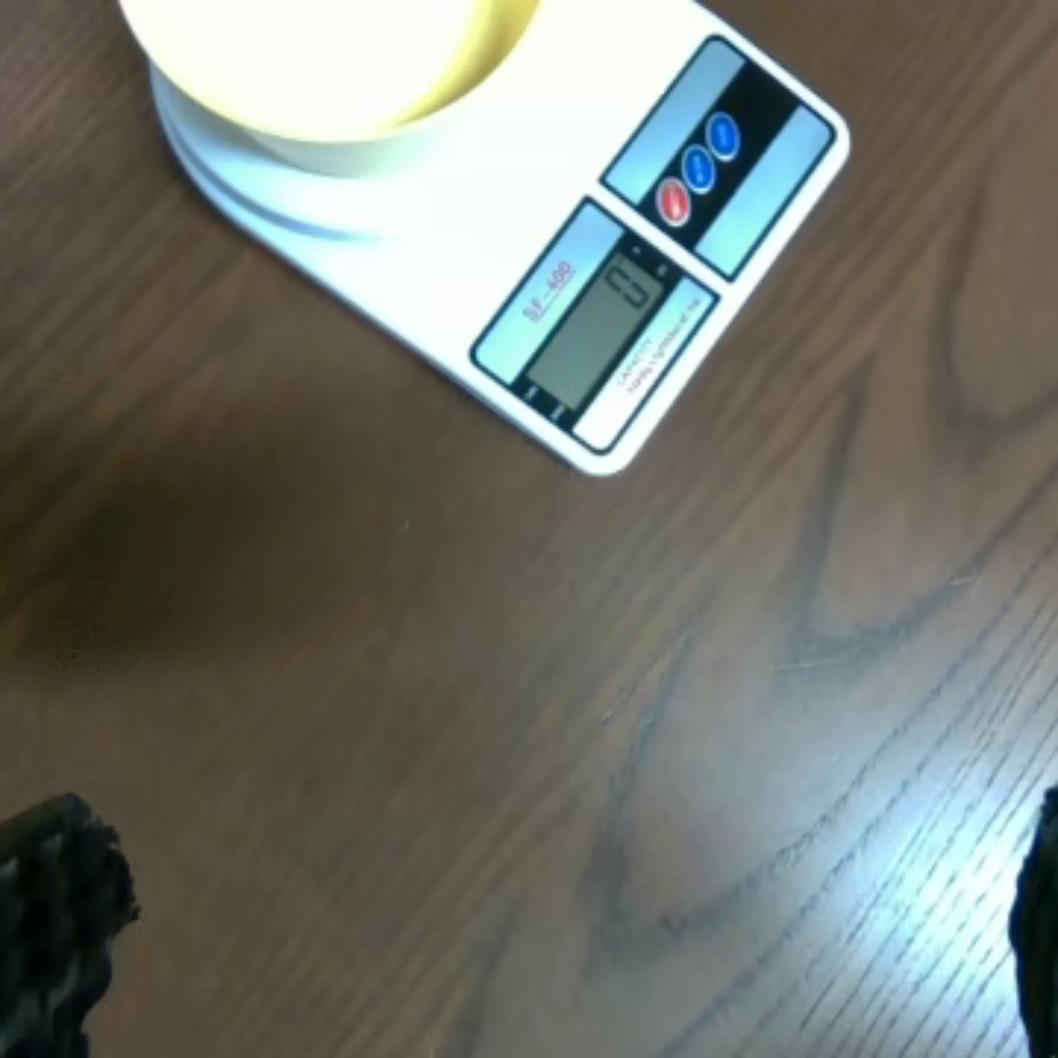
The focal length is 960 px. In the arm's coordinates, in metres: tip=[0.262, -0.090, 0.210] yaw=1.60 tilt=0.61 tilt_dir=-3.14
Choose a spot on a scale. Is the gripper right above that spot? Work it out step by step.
Scale: pixel (601, 280)
Where the gripper would land: (562, 735)
Offset right in the picture ≈ 0.011 m
Offset up in the picture ≈ 0.147 m
Picture right, in the arm's axes = (cos(yaw), sin(yaw)) = (cos(1.60), sin(1.60)) = (-0.029, 1.000)
Picture up, in the arm's axes = (-sin(yaw), cos(yaw)) = (-1.000, -0.029)
Move = offset right × picture right + offset up × picture up = 0.011 × (-0.029, 1.000) + 0.147 × (-1.000, -0.029) = (-0.147, 0.007) m
Target = tip + move = (0.262, -0.090) + (-0.147, 0.007) = (0.115, -0.083) m
Distance to move = √((-0.147)² + 0.007²) = 0.147 m
Lined up (within 0.02 m)? 0.147 ≥ 0.02, so no
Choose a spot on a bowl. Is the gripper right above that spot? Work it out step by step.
Bowl: pixel (321, 74)
Where the gripper would land: (562, 735)
Offset right in the picture ≈ -0.076 m
Offset up in the picture ≈ 0.201 m
Picture right, in the arm's axes = (cos(yaw), sin(yaw)) = (cos(1.60), sin(1.60)) = (-0.029, 1.000)
Picture up, in the arm's axes = (-sin(yaw), cos(yaw)) = (-1.000, -0.029)
Move = offset right × picture right + offset up × picture up = -0.076 × (-0.029, 1.000) + 0.201 × (-1.000, -0.029) = (-0.199, -0.082) m
Target = tip + move = (0.262, -0.090) + (-0.199, -0.082) = (0.063, -0.172) m
Distance to move = √((-0.199)² + (-0.082)²) = 0.215 m
Lined up (within 0.02 m)? 0.215 ≥ 0.02, so no
